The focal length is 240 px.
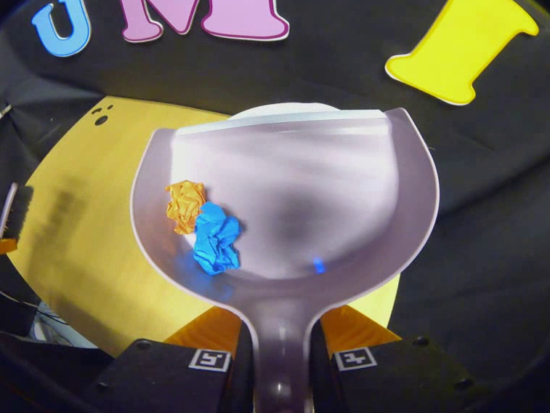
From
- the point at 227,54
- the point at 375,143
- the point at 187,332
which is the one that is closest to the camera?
the point at 187,332

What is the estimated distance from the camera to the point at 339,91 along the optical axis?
36.5 cm

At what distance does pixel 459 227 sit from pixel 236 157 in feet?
2.18

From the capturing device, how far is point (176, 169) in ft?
0.60

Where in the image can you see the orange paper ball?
(184, 206)

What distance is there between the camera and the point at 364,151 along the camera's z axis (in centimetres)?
16.2

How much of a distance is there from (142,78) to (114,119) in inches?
8.01

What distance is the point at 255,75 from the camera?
1.259 ft

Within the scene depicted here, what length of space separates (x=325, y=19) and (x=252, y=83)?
22.9 centimetres

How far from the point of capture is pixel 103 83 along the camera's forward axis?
51.7cm

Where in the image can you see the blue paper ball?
(216,239)

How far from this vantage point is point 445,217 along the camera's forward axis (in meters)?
0.56

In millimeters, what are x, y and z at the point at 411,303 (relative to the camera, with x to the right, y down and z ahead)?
(393, 329, 540)

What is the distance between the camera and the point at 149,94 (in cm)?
54.7

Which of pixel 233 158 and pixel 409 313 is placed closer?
pixel 233 158

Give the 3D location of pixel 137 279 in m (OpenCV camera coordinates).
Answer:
(-0.268, 0.167, 0.379)

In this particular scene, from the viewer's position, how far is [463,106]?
25.9 centimetres

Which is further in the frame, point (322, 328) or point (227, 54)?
point (227, 54)

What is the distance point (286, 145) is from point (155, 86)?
0.56 metres
